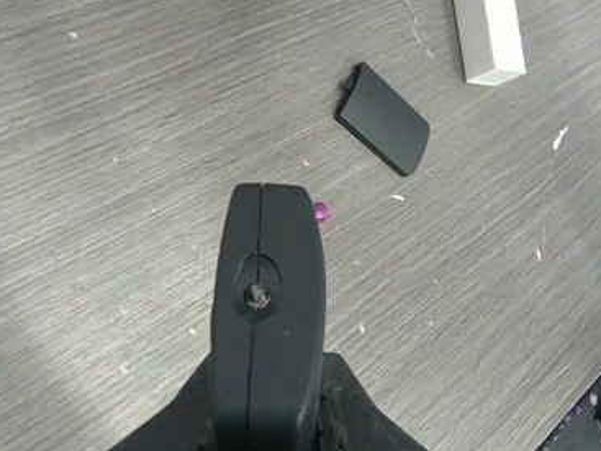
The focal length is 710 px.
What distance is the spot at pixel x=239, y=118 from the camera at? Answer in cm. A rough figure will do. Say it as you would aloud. thirty-three centimetres
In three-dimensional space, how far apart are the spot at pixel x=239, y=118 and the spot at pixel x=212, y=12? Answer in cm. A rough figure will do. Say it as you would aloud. five centimetres
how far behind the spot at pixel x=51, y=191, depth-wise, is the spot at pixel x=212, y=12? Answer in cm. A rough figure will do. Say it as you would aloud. six centimetres
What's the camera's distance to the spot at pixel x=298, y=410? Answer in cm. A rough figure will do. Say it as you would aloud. eight centimetres
